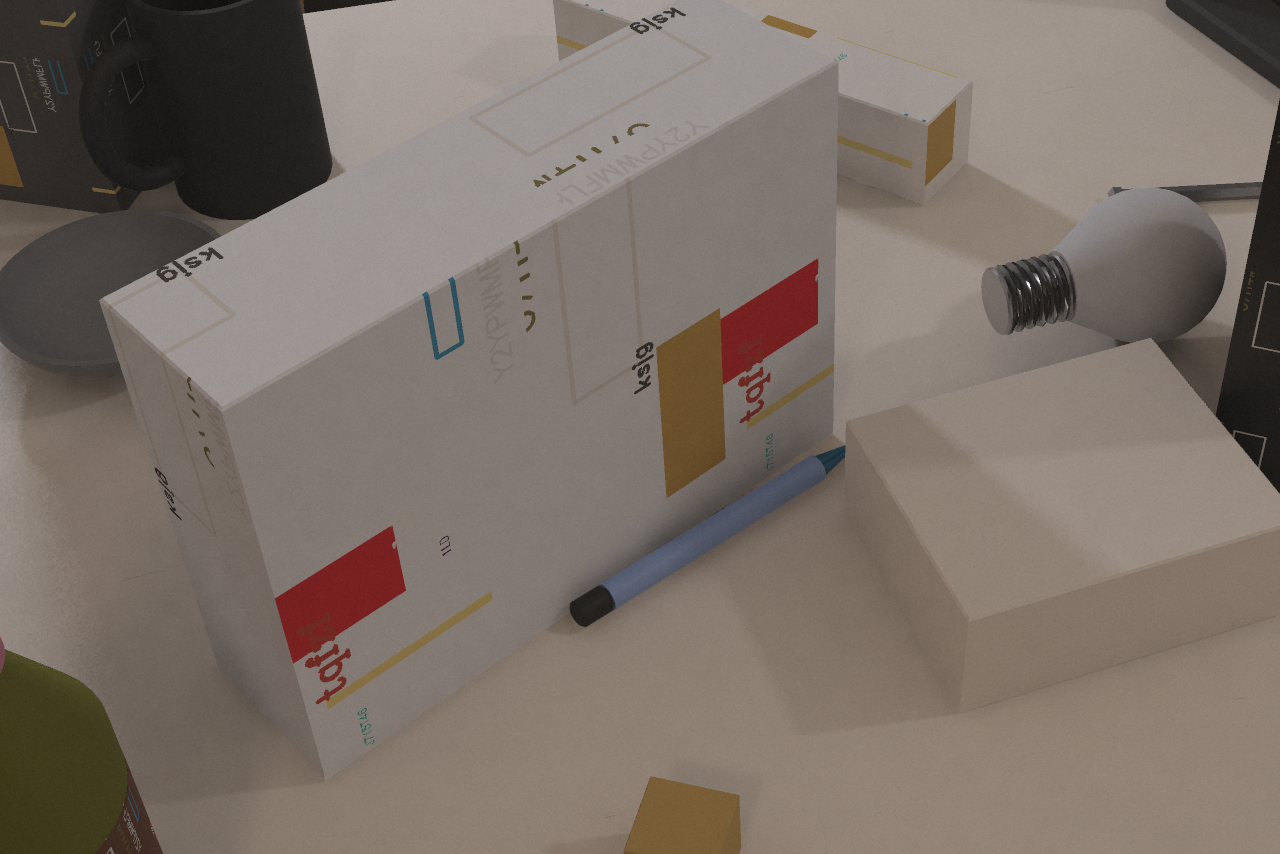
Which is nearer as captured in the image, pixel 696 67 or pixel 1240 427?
pixel 696 67

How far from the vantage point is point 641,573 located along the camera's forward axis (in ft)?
2.078

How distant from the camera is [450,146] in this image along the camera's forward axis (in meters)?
0.561

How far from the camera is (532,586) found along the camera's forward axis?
2.008ft

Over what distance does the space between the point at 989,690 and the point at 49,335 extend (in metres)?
0.388

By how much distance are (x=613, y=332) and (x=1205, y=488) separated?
191 millimetres

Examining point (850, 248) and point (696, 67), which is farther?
point (850, 248)

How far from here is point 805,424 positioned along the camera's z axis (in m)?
0.674

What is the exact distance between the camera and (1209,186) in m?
0.772

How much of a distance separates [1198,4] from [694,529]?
38.5cm

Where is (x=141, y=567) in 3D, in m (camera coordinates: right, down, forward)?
(-0.171, 0.048, 0.661)

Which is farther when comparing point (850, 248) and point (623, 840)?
point (850, 248)

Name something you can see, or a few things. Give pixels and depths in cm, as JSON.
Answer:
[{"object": "mug", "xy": [218, 104], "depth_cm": 76.3}, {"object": "bowl", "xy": [75, 280], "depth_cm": 76.5}]

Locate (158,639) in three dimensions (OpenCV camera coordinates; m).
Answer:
(-0.159, 0.070, 0.637)

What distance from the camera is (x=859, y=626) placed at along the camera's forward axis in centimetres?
62.3

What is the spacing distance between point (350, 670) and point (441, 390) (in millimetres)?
95

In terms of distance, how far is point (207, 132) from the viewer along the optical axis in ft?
2.537

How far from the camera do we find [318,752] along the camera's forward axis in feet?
1.904
